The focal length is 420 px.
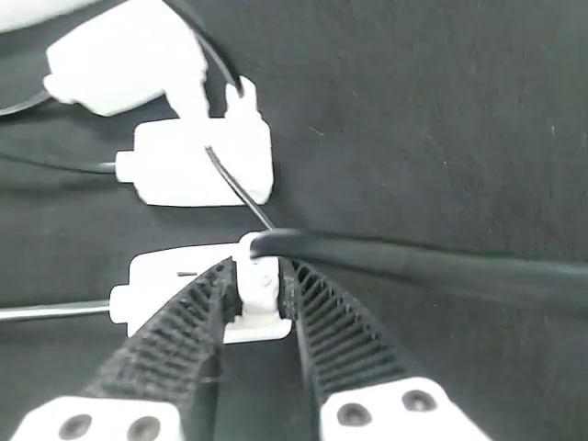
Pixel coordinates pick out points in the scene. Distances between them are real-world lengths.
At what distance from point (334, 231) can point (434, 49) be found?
103mm

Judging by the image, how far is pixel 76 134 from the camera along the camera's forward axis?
0.544 ft

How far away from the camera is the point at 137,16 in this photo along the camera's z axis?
5.65 inches

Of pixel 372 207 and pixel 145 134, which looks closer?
pixel 145 134

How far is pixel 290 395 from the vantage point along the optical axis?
0.504 feet

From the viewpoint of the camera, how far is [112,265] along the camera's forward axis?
0.512 ft

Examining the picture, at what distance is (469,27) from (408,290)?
13.4 centimetres

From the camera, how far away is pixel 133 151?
0.167 m

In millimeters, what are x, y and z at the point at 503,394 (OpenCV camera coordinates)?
(85, 71, 165)

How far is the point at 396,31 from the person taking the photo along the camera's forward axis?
7.81 inches

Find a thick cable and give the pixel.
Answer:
[414, 261]

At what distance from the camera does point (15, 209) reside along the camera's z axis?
0.512ft

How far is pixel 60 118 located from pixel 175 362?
12.4 centimetres

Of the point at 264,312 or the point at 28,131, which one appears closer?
the point at 264,312

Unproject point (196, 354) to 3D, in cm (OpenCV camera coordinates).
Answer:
(-2.0, 3.0, 9.0)

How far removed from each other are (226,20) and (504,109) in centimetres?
13.5

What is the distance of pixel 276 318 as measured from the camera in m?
0.128

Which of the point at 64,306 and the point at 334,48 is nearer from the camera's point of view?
the point at 64,306
